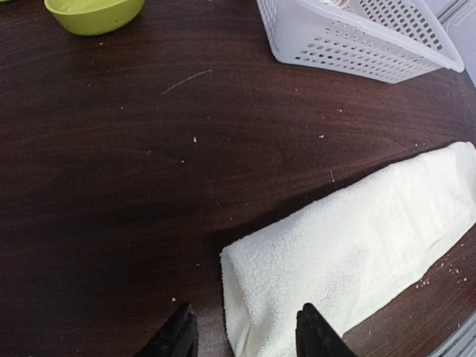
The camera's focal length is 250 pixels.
### Which direction should the gripper move sideways to give the towel located at (344, 254) a wide berth?
left

### Which side should the gripper move toward to increase its distance from the white perforated basket located at (390, 41)?
left

### Relative to the towel located at (344, 254), tell me if the green bowl located at (85, 18) is right or left in the image.
left

### do the fingertips overshoot the towel located at (344, 254) when the gripper goes 7.2 inches forward?
yes

### With respect to the picture, does the green bowl located at (85, 18) head down or up to reach the towel located at (344, 254)?
down

### To land on the towel located at (344, 254), should the white perforated basket located at (390, 41) move up or down on screen?
down

